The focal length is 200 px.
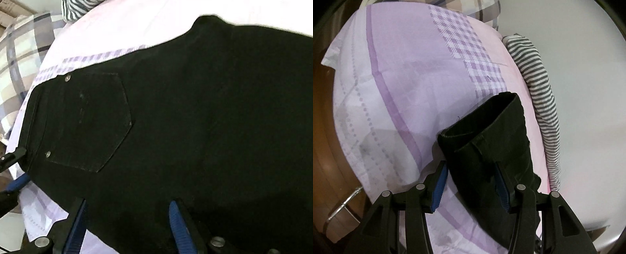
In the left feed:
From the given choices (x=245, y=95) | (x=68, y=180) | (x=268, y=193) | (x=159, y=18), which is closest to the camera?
(x=268, y=193)

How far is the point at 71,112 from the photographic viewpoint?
23.7 cm

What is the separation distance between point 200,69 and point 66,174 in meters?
0.177

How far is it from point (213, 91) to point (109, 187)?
0.122 m

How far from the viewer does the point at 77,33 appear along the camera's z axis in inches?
17.38

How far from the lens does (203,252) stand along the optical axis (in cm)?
7.0

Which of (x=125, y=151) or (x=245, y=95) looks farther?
(x=125, y=151)

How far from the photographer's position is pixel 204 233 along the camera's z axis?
0.085 meters

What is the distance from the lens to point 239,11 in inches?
7.61

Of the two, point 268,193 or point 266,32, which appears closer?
point 268,193

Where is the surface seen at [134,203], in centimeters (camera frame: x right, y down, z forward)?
(-1.7, 6.2, 15.5)

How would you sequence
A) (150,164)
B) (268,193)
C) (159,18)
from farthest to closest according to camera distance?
(159,18), (150,164), (268,193)

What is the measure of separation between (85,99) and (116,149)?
0.085 m

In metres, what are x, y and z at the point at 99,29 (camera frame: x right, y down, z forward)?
(-0.111, -0.207, 0.372)

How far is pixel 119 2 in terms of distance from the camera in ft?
1.236

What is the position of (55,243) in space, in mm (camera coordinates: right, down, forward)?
(-43, 50, 68)

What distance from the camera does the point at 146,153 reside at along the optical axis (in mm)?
169

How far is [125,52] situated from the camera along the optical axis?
0.906 feet

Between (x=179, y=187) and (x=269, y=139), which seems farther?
(x=179, y=187)

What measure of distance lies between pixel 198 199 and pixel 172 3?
0.276 meters

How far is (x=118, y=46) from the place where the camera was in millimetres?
297

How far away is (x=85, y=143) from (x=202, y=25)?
0.577 feet

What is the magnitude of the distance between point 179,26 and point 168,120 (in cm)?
14.1
